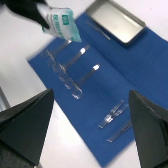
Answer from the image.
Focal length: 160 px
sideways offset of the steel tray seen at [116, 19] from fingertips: 0.069 metres right
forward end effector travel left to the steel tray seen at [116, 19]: 0.394 metres
